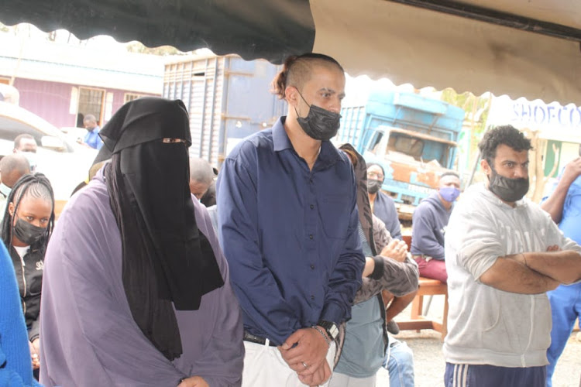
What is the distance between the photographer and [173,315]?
7.26ft

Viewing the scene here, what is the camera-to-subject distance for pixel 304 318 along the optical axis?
8.54 feet

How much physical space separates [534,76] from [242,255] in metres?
2.53

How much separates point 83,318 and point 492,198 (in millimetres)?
2361

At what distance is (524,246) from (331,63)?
5.07ft

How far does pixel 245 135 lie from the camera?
34.3 ft

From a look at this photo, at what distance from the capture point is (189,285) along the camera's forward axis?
2.20 metres

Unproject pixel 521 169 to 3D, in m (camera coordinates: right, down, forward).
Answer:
(1.35, -0.14, 3.34)

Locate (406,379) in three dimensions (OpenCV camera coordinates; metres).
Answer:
(0.78, 1.26, 3.88)

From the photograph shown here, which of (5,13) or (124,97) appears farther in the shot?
(124,97)

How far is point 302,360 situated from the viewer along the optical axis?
99.1 inches

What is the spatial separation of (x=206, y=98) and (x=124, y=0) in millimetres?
8355

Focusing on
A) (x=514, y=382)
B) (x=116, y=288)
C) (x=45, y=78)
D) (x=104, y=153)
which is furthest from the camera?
(x=45, y=78)

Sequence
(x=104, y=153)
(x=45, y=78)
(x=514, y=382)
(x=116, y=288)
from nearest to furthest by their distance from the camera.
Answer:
(x=116, y=288) < (x=104, y=153) < (x=514, y=382) < (x=45, y=78)

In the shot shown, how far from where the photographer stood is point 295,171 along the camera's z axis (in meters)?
2.73

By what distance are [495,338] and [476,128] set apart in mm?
24422

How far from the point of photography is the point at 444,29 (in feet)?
11.6

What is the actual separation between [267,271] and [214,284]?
0.29 m

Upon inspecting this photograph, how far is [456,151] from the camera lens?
15.6 m

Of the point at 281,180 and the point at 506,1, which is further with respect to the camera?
the point at 506,1

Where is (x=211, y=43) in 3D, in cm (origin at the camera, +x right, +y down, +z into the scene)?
(-40, -76, 289)

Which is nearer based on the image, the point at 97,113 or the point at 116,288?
the point at 116,288

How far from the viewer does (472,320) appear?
3.19m
